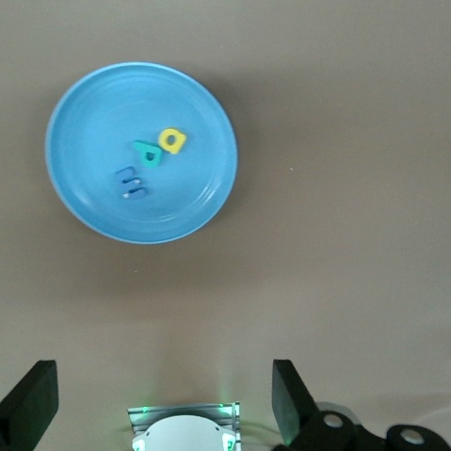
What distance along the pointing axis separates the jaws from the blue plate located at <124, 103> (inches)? 8.6 inches ahead.
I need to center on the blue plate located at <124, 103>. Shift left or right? Confirmed: left.
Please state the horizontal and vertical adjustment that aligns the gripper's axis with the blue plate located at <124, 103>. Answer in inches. Go 2.2 inches left and 6.8 inches up.
